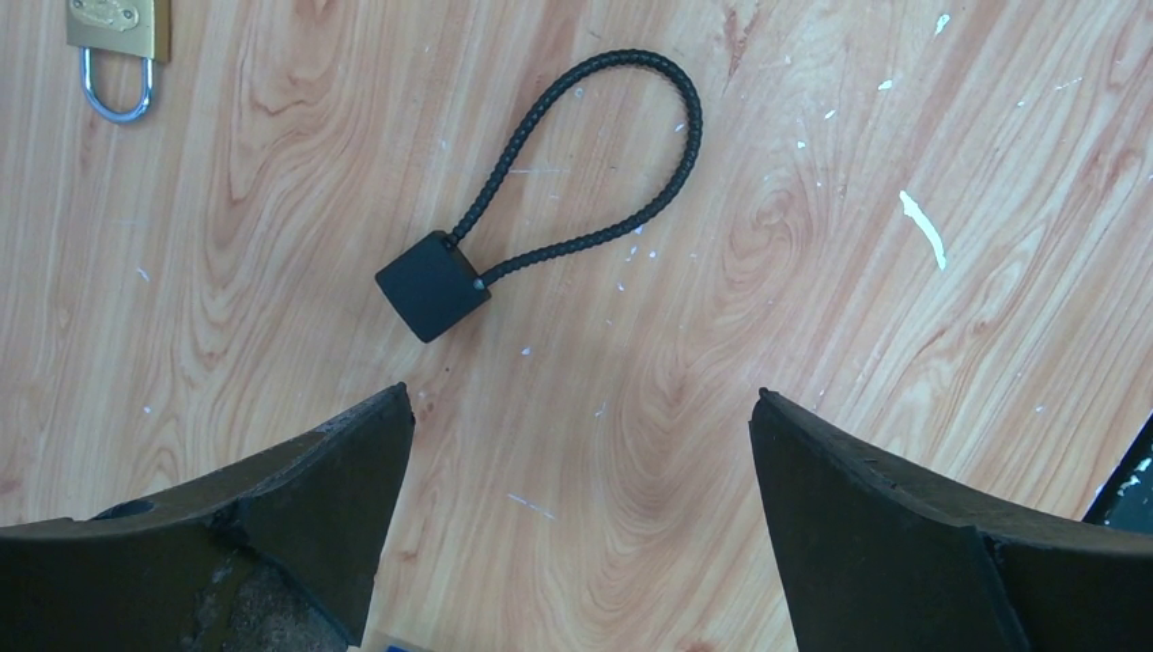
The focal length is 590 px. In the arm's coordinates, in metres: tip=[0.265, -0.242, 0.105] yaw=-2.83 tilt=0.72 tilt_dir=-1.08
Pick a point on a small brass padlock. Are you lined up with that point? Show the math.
Small brass padlock: at (138, 37)
Where the gripper would land if lowered straight down: (617, 333)
Error right in the picture ≈ -0.187 m
Error up in the picture ≈ 0.112 m
Picture right, in the arm's axes = (cos(yaw), sin(yaw)) = (cos(-2.83), sin(-2.83)) = (-0.952, -0.307)
Picture up, in the arm's axes = (-sin(yaw), cos(yaw)) = (0.307, -0.952)
Move = error right * picture right + error up * picture up = -0.187 * (-0.952, -0.307) + 0.112 * (0.307, -0.952) = (0.212, -0.049) m
Target = tip + move = (0.265, -0.242) + (0.212, -0.049) = (0.477, -0.291) m
Length of the move = sqrt(0.212^2 + (-0.049)^2) = 0.218 m
Lined up (within 0.02 m)? 0.218 >= 0.02, so no
